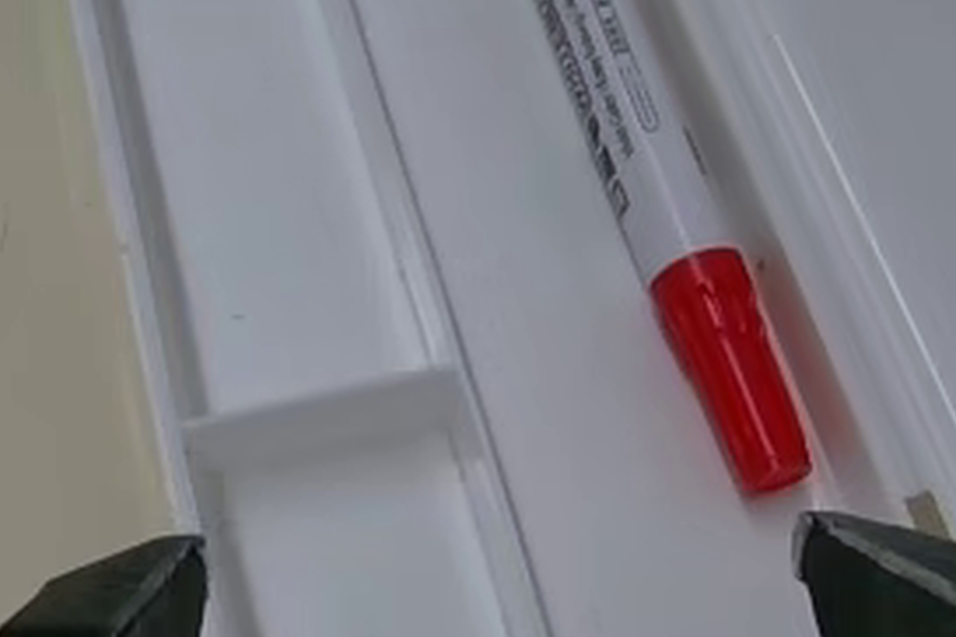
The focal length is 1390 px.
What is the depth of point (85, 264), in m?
0.20
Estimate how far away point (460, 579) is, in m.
0.17
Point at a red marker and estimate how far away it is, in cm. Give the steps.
Position in the image: (684, 250)
Opposite edges: (590, 148), (677, 111)
Size in the image = sqrt((677 - 590)^2 + (148 - 111)^2) = 95 px
Real size: about 1.3 cm
Depth = focal length * real size / size in the image = 1390 * 1.3 / 95 = 19.0 cm
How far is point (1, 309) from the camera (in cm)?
19.3
